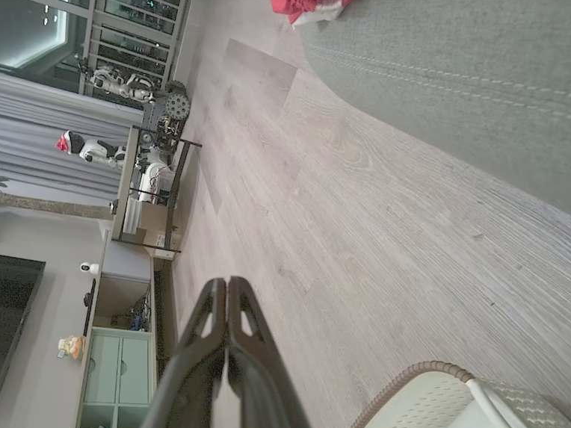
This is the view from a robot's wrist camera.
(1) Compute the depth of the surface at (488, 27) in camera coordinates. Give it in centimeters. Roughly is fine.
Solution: Approx. 21 cm
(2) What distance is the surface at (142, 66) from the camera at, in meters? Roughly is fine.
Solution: Approx. 3.65 m
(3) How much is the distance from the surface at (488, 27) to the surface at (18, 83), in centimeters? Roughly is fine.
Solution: Approx. 403 cm
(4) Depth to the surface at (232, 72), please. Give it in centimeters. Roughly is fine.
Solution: Approx. 206 cm
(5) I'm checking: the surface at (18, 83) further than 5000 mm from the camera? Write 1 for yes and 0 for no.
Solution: 0
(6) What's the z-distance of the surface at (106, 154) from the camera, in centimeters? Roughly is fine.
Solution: Approx. 317 cm
